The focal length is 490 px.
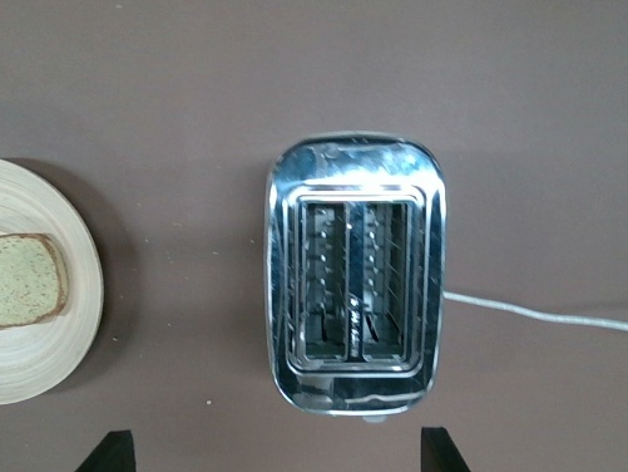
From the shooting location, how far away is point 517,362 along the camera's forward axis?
61.3 centimetres

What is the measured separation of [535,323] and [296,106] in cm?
40.1

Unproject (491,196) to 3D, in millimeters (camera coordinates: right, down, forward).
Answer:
(216, -48, 592)

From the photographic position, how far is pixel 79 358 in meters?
0.576

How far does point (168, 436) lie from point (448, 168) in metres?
0.496

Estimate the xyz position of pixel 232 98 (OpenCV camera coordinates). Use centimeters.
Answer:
(-9.7, -16.2, 58.3)

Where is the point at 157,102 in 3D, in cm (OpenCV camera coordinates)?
(-18.7, -15.9, 58.4)

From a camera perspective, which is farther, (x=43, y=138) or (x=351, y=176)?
(x=43, y=138)

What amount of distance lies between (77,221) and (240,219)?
0.626 ft

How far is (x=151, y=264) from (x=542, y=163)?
49.4 cm

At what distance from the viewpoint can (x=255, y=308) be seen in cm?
60.9

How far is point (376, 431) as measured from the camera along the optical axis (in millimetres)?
624

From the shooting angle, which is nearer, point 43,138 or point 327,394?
point 327,394

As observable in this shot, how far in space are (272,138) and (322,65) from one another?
0.103 meters

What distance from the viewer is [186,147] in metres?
0.589

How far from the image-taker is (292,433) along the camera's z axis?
0.625 m

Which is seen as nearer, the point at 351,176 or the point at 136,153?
the point at 351,176

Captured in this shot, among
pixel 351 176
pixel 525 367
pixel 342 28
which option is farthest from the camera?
pixel 525 367

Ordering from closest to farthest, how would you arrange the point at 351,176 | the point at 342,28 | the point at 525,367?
the point at 351,176
the point at 342,28
the point at 525,367

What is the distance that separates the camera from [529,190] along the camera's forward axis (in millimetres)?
591

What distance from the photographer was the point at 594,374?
614mm

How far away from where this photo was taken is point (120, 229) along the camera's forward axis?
601 millimetres

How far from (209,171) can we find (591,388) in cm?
55.7
